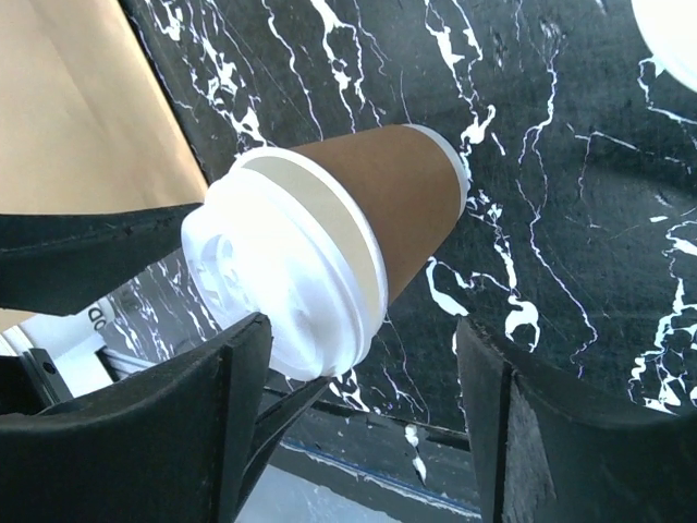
Camera distance of the point at (426, 180)? Roughly is fine. 20 centimetres
Camera distance of the point at (107, 418)? Roughly is fine. 7 centimetres
Camera distance of the point at (513, 269)? Roughly is fine. 24 centimetres
